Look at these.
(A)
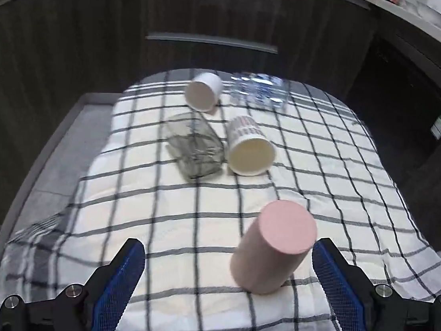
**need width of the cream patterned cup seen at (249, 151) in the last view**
2.7 in

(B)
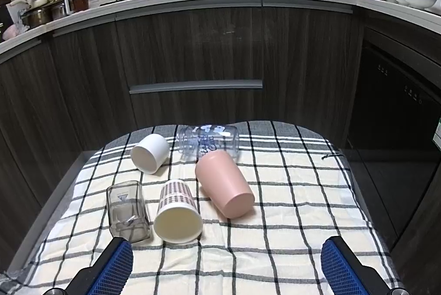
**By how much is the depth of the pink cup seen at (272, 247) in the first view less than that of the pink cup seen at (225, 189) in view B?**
8.9 in

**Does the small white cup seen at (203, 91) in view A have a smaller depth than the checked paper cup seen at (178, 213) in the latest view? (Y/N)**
N

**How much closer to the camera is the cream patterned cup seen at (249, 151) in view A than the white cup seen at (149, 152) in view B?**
5.9 in

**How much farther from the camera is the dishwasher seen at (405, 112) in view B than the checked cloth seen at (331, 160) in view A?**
7.5 in

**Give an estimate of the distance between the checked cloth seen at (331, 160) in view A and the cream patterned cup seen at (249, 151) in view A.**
7.5 in

